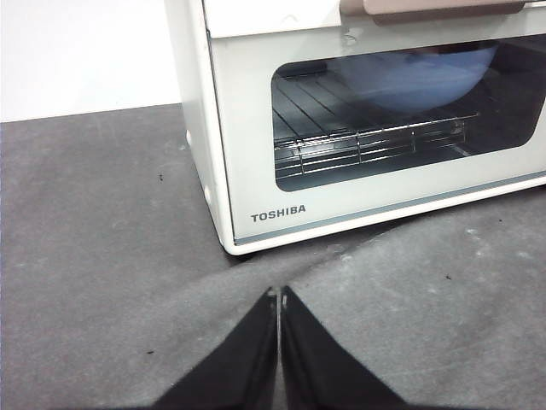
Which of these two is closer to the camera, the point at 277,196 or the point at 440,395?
the point at 440,395

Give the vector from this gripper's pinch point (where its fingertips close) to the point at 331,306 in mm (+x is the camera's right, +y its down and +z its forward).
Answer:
(36, 41, 150)

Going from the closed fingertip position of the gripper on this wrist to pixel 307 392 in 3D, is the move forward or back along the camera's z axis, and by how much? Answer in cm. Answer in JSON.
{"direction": "back", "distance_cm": 5.4}

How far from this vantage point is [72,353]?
0.25m

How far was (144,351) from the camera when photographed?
247mm

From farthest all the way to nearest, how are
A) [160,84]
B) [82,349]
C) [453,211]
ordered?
1. [160,84]
2. [453,211]
3. [82,349]

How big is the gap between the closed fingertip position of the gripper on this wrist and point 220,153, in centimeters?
13.8

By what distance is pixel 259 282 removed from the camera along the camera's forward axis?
29.6cm

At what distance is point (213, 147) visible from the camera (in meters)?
0.24

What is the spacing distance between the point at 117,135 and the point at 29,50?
7.22 inches

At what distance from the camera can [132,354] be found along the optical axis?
0.25 meters

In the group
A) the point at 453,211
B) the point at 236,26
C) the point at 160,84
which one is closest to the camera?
the point at 236,26

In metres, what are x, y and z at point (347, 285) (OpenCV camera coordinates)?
(0.051, 0.060, 0.290)

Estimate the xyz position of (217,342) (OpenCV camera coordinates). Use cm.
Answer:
(-4.0, 8.7, 24.9)

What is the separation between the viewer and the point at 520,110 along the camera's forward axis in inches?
12.61

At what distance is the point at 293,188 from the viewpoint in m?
0.28

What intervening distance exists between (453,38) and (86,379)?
1.023ft

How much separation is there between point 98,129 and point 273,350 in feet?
1.85

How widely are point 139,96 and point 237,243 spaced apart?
1.493 ft

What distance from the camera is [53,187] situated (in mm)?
432

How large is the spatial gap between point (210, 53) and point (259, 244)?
139 millimetres

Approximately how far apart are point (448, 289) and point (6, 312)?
0.32 meters

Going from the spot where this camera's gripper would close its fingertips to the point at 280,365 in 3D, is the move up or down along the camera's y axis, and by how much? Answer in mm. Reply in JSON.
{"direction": "down", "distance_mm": 67}

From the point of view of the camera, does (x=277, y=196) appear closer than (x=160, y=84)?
Yes

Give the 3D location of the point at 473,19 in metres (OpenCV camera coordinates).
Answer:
(0.123, -0.118, 0.246)

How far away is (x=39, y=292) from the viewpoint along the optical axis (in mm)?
294

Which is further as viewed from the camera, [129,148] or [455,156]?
[129,148]
